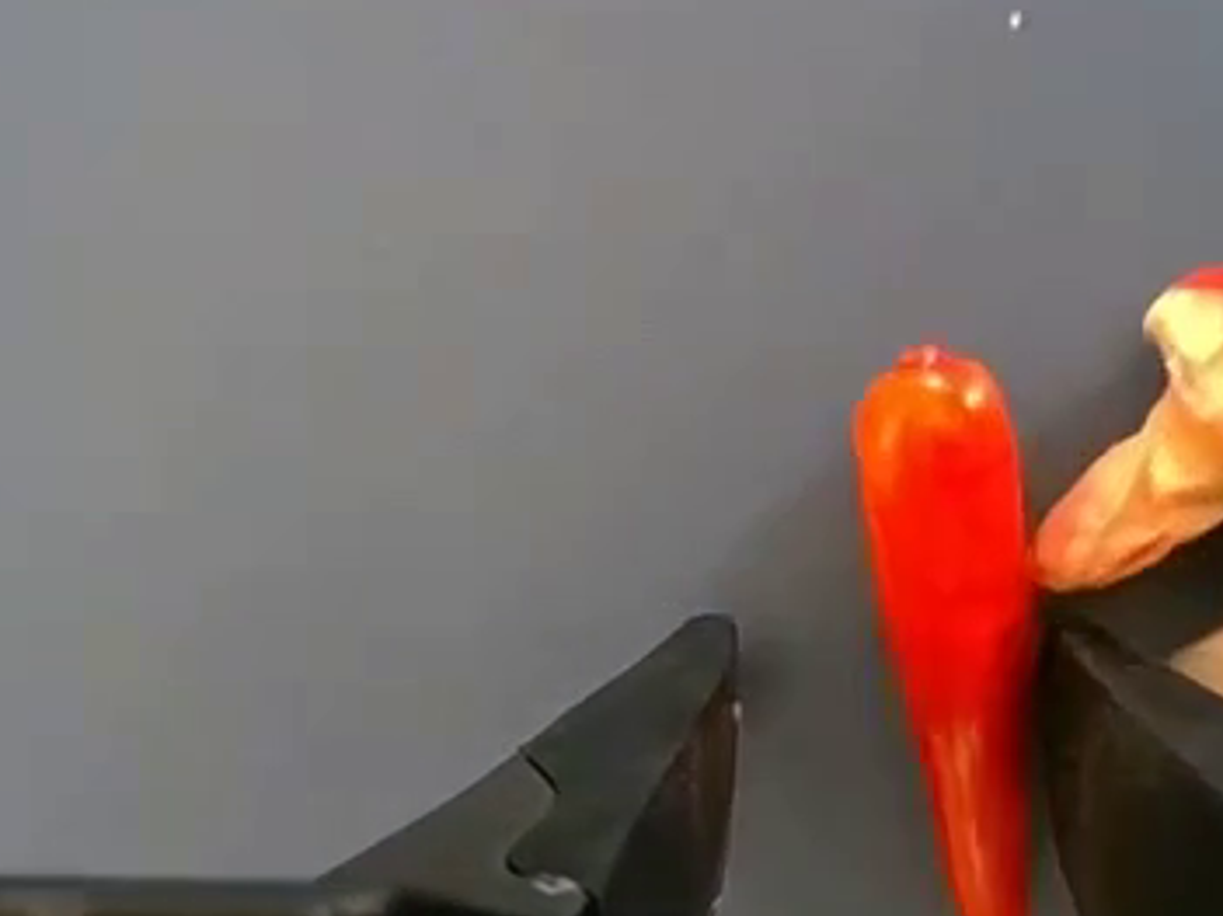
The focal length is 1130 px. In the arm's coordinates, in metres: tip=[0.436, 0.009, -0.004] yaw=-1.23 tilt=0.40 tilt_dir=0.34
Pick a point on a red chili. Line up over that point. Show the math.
Red chili: at (949, 680)
Spot straight below the gripper: (867, 677)
Gap right in the picture ≈ 0.007 m
Gap up in the picture ≈ 0.001 m
Picture right, in the arm's axes = (cos(yaw), sin(yaw)) = (cos(-1.23), sin(-1.23)) = (0.334, -0.942)
Picture up, in the arm's axes = (-sin(yaw), cos(yaw)) = (0.942, 0.334)
Move = gap right * picture right + gap up * picture up = 0.007 * (0.334, -0.942) + 0.001 * (0.942, 0.334) = (0.003, -0.006) m
New position = tip + move = (0.436, 0.009) + (0.003, -0.006) = (0.439, 0.003) m
Distance to move = sqrt(0.003^2 + (-0.006)^2) = 0.007 m
Already lined up (within 0.02 m)? 0.007 < 0.02, so yes
